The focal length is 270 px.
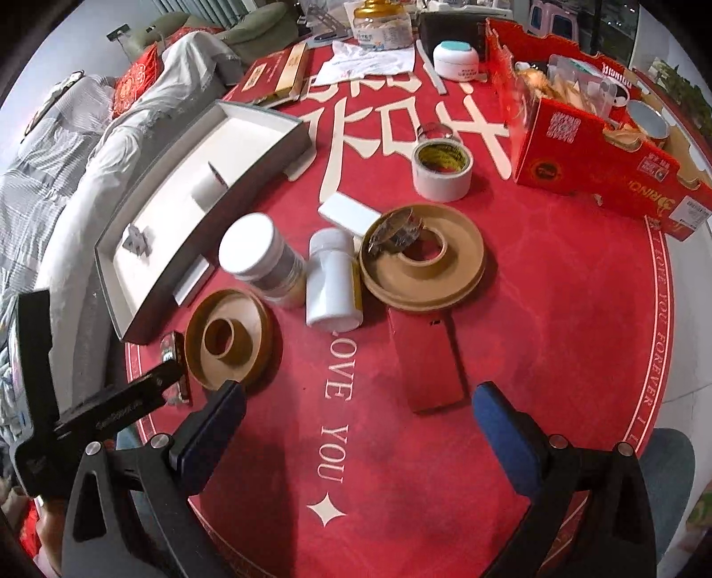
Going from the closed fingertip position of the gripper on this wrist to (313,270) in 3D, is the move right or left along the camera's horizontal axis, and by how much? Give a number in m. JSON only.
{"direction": "left", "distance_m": 0.029}

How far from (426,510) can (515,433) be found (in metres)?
0.11

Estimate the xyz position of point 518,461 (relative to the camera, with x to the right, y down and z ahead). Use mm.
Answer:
(51, 50, 66)

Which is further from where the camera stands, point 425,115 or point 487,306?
point 425,115

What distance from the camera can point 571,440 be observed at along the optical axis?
0.13 meters

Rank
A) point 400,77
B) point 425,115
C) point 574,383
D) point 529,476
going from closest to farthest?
1. point 529,476
2. point 574,383
3. point 425,115
4. point 400,77

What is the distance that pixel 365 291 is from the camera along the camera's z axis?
0.625ft

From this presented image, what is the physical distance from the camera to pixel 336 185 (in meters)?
0.23

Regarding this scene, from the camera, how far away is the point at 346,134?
0.829 ft

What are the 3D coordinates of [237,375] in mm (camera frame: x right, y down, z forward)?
(-93, 54, 190)

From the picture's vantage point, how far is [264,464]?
167 millimetres

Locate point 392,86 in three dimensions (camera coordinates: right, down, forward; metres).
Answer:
(0.043, -0.283, 0.274)

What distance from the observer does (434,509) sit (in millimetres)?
135

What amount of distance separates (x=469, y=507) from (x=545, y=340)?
121 millimetres

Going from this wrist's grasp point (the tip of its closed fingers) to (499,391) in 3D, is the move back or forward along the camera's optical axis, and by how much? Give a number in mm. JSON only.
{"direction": "back", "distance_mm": 36}

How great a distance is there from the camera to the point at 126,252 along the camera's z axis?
27.2 cm

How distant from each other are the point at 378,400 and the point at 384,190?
16.5 centimetres

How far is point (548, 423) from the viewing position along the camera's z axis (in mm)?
135

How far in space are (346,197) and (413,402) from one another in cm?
16.0

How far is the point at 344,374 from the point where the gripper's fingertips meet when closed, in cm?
4.9

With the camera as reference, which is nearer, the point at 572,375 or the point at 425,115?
the point at 572,375

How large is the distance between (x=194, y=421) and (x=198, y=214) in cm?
25.5

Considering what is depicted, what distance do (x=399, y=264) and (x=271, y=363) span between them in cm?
11.4

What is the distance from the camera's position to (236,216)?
0.24 meters

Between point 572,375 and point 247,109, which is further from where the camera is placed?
point 247,109

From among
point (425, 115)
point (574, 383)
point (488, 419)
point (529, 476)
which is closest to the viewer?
point (529, 476)

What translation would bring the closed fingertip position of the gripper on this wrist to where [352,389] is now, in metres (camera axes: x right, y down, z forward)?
(-0.005, 0.019, 0.043)
